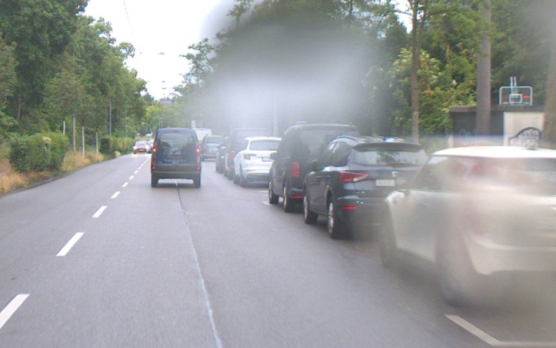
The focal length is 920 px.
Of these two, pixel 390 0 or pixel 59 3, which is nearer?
pixel 390 0

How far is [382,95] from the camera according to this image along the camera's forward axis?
35.1m

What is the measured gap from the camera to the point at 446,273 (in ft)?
30.1

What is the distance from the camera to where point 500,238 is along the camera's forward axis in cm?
860

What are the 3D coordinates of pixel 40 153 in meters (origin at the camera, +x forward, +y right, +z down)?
(33.99, -8.87, -0.71)

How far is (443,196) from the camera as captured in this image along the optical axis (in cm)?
951

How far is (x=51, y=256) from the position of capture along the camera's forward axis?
11722 millimetres

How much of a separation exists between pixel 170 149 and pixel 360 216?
15198mm

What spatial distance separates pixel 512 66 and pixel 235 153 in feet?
37.6

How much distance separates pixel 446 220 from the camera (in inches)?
363

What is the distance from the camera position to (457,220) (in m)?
8.81

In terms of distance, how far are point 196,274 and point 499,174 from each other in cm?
347

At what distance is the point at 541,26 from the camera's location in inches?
1443

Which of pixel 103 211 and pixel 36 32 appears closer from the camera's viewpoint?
pixel 103 211

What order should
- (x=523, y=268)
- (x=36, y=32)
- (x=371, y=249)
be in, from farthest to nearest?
(x=36, y=32) > (x=371, y=249) > (x=523, y=268)

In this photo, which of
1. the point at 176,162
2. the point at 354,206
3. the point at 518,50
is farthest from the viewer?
the point at 518,50

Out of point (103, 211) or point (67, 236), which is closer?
point (67, 236)

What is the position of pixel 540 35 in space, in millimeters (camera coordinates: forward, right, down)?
(36161, 9965, -5021)

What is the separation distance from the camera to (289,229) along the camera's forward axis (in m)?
16.0

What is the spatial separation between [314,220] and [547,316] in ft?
28.6

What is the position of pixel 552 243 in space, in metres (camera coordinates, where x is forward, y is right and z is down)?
(8.60, 2.44, 0.59)

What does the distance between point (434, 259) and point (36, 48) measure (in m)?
58.0

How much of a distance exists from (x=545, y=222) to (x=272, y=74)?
57224 millimetres
